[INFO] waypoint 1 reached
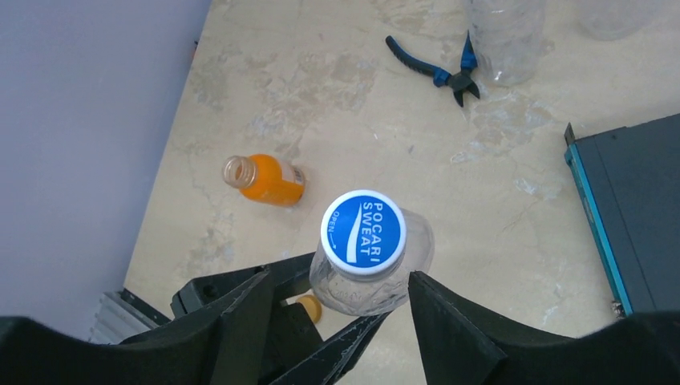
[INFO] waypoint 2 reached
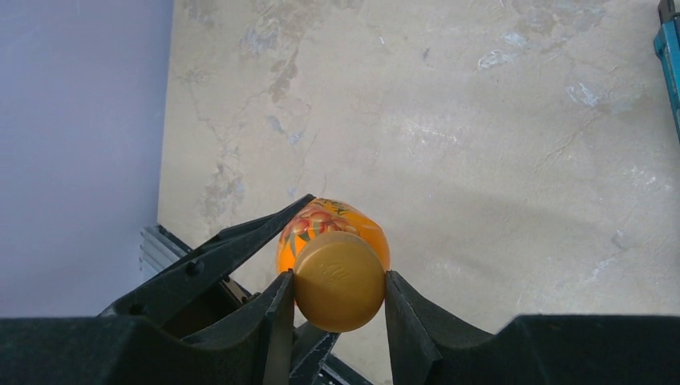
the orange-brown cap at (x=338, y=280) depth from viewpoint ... 14 cm
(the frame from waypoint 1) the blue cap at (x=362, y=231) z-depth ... 12 cm
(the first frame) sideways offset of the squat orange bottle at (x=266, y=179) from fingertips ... 9 cm to the left
